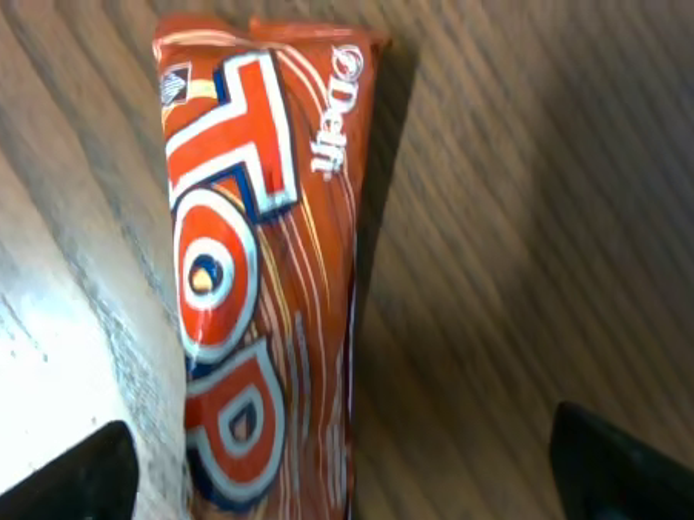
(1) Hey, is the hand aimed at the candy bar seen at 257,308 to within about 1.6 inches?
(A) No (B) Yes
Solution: B
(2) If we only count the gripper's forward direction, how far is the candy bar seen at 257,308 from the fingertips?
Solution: 1.4 centimetres.
